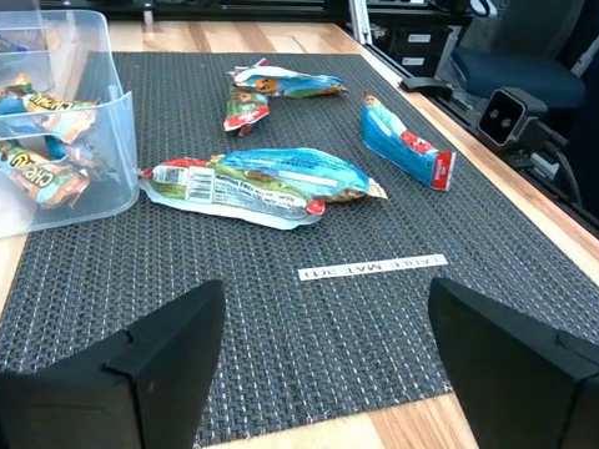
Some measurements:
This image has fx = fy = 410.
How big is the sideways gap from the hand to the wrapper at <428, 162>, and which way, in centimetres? right by 10.0
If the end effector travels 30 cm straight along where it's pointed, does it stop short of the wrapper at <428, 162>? No
